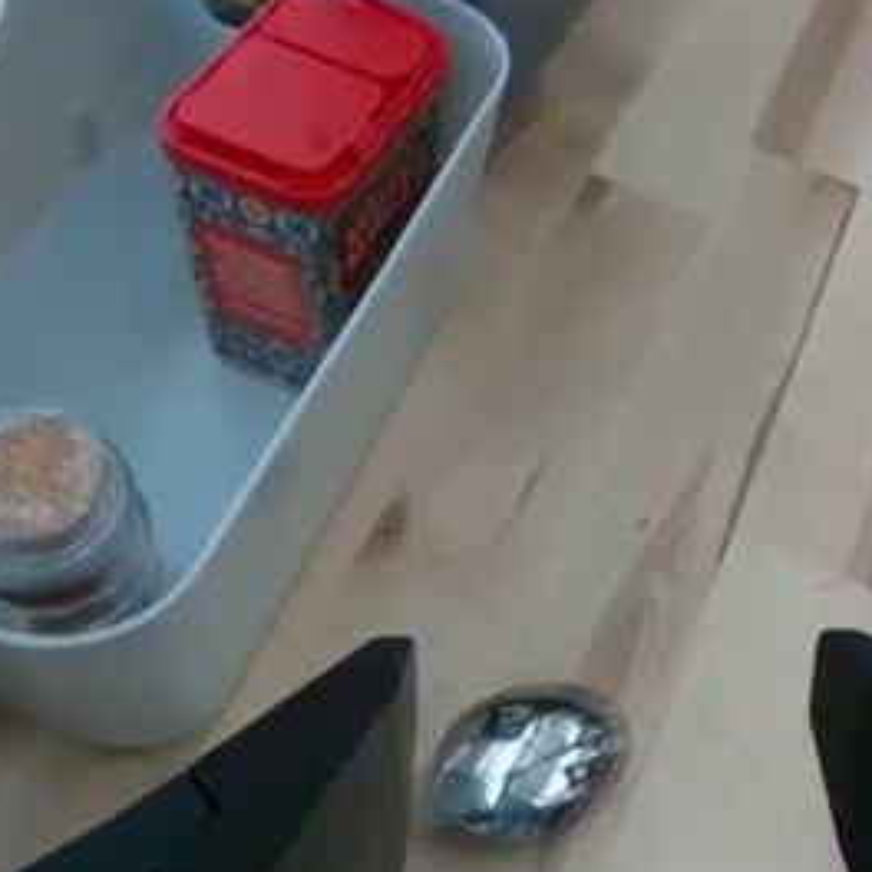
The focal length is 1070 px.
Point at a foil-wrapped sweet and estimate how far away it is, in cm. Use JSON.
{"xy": [523, 761], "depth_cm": 24.9}
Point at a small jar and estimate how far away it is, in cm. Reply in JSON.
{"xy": [41, 513], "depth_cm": 20.3}
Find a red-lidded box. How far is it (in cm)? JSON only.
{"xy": [292, 180], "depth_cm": 23.1}
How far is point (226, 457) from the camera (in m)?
0.29
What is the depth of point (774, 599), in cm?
28.7
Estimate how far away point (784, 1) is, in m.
0.43
